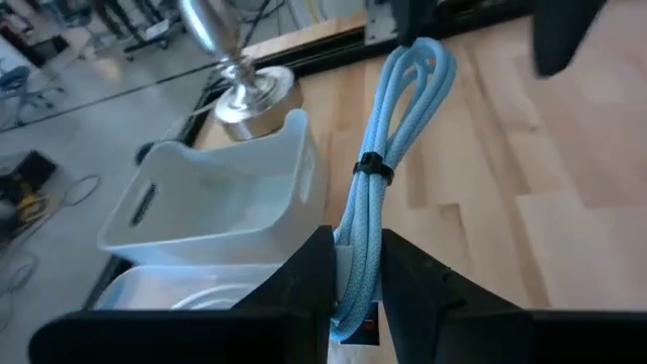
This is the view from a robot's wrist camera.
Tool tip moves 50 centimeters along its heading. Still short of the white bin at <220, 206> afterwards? nope
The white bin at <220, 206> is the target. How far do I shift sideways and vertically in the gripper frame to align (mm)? Go 136 millimeters to the left and 101 millimeters down.
